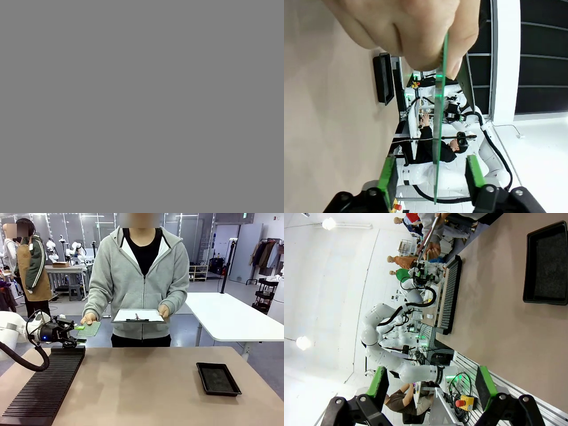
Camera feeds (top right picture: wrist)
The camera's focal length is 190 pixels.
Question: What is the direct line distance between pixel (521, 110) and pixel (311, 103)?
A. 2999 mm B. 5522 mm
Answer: B

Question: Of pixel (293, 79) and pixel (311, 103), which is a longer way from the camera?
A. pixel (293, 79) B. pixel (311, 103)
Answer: B

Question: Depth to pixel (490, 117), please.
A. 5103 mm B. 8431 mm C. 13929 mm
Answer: A

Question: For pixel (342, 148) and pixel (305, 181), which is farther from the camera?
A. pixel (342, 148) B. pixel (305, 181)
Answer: A

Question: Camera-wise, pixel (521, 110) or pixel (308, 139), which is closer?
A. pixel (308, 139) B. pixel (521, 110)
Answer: A

